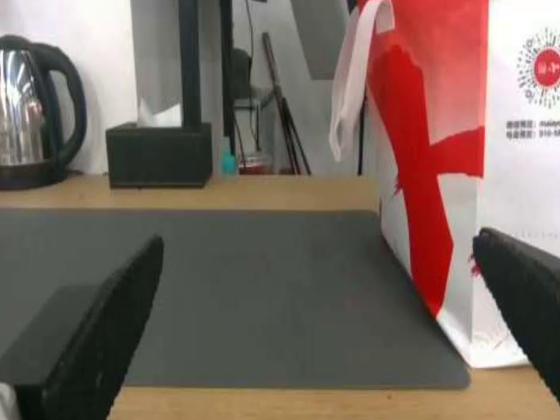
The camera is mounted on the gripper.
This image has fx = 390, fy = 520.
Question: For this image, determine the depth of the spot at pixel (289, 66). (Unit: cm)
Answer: It's about 325.7 cm away.

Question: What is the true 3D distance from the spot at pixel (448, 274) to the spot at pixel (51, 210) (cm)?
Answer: Best guess: 67.3 cm.

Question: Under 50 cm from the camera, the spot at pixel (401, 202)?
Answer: yes

